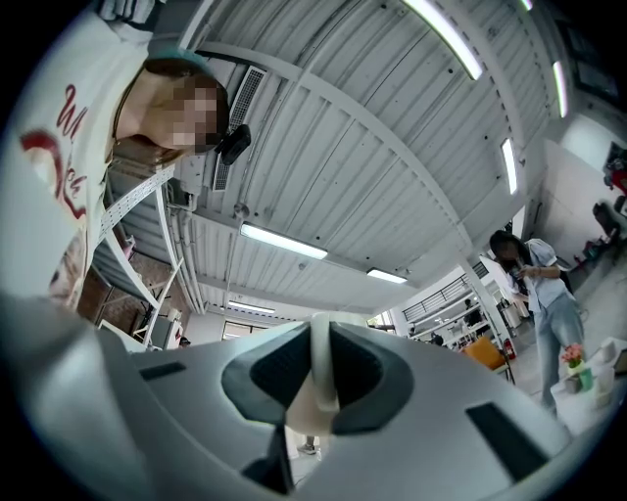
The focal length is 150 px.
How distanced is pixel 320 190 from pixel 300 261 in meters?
1.49

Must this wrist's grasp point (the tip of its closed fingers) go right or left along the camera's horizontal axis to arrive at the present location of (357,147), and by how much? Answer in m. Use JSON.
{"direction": "right", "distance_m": 0.449}

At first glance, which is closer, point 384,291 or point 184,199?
point 184,199

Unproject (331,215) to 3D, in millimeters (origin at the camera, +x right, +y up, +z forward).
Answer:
(192, 498, 2152)

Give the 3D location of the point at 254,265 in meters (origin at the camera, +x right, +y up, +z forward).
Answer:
(-1.311, -0.335, 2.857)

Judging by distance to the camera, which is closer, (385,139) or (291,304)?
(385,139)

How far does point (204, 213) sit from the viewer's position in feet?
5.86

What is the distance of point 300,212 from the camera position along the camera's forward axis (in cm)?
207.7

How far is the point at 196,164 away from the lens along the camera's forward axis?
3.736ft

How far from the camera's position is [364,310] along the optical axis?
501.5 centimetres

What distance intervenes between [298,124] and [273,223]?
136.5 centimetres

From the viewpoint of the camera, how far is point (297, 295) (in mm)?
3856

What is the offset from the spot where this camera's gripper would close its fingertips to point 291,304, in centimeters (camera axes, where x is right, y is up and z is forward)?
(-72.5, -144.7, 369.9)

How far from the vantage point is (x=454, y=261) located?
125.48 inches

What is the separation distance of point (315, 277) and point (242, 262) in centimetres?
160.2

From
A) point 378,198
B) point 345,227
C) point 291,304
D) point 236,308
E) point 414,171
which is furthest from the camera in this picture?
point 236,308

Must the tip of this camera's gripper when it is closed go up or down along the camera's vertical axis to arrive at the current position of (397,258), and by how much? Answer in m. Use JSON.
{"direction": "down", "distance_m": 0.159}

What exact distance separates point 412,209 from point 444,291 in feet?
27.79

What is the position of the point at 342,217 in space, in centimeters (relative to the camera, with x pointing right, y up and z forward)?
(35.9, 47.8, 219.0)

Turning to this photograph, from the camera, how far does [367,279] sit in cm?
353.1

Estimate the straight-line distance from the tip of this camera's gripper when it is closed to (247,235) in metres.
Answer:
1.91

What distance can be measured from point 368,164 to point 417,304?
10.28m

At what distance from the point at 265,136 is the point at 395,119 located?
145.1 cm

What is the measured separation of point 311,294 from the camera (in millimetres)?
3863

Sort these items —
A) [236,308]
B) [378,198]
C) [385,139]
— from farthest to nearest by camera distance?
[236,308], [378,198], [385,139]

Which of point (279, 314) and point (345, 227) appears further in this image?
point (279, 314)

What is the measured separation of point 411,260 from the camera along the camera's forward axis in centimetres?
312.7
